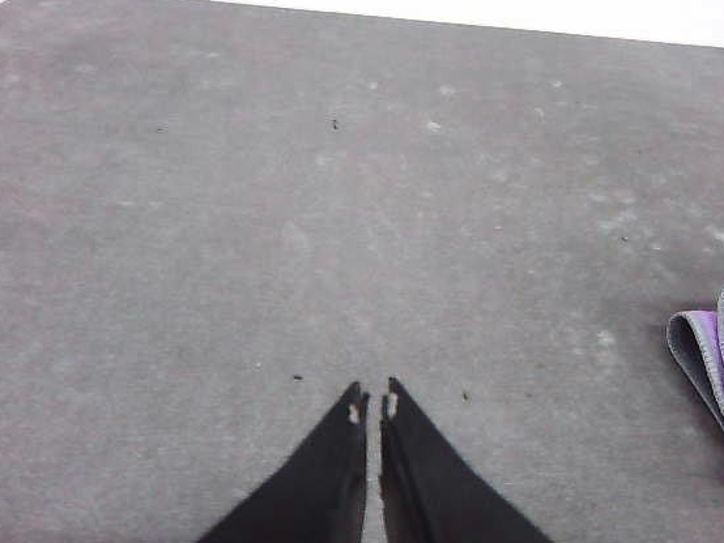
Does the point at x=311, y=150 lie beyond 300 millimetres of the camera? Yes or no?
Yes.
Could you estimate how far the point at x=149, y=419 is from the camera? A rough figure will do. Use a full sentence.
The camera's distance to the point at x=149, y=419 comes out to 237 millimetres.
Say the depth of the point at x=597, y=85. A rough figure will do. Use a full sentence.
The point at x=597, y=85 is at a depth of 564 millimetres.
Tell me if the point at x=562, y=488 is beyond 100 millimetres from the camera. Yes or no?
Yes.
